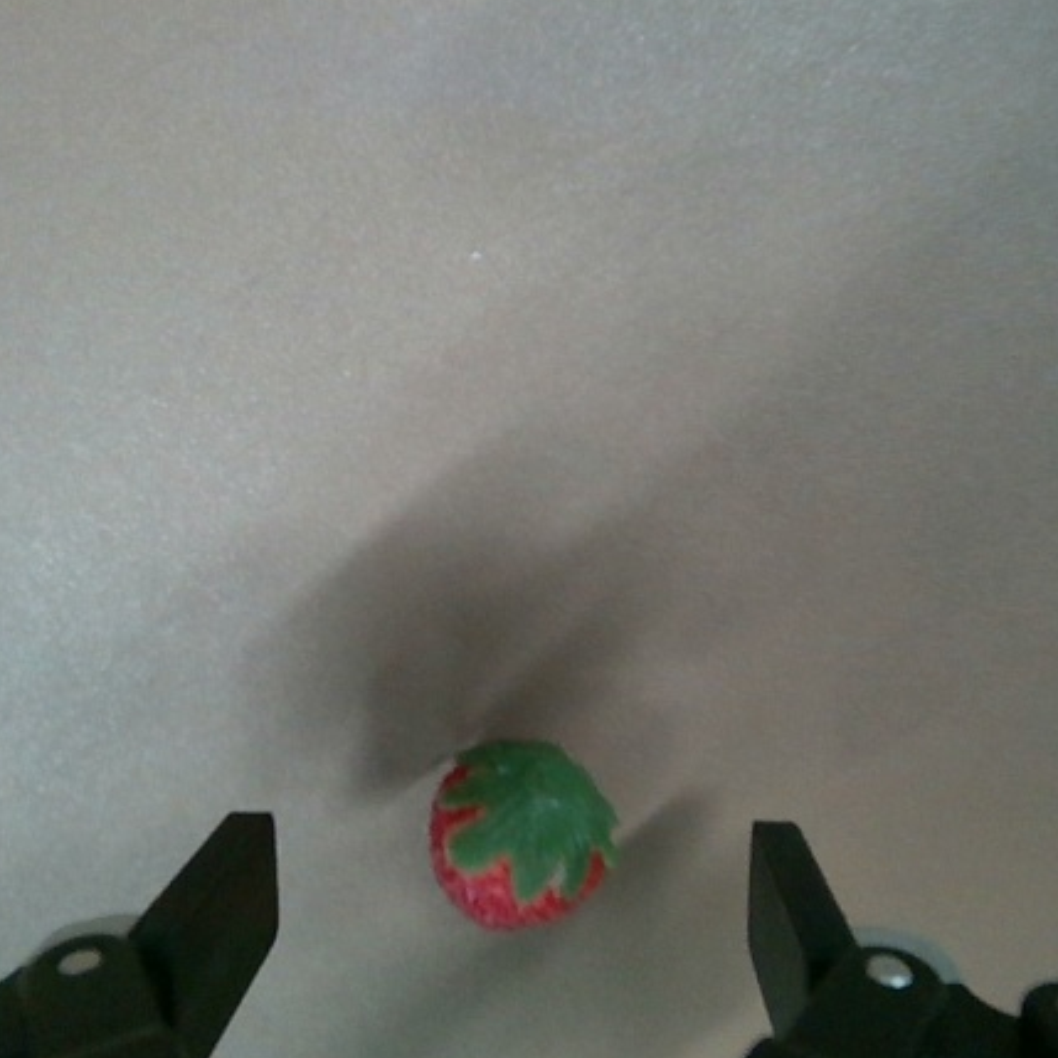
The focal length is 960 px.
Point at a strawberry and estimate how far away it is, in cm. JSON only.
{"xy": [524, 822], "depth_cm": 14.9}
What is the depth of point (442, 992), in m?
0.18
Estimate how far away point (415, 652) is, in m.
0.17
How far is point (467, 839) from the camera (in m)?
0.15
